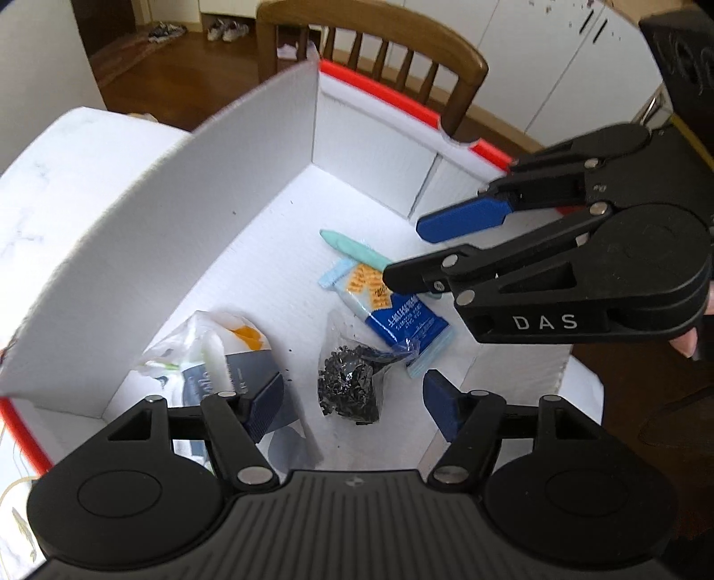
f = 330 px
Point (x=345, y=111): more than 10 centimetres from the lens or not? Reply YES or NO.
YES

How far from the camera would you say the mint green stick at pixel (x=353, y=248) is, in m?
Around 0.236 metres.

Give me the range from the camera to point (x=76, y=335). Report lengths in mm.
That's 129 millimetres.

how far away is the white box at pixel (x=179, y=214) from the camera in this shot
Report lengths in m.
Its depth is about 0.169 metres.

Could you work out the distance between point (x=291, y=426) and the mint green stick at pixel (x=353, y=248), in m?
Close to 0.127 metres.

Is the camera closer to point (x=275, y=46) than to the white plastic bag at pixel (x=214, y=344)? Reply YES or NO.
NO

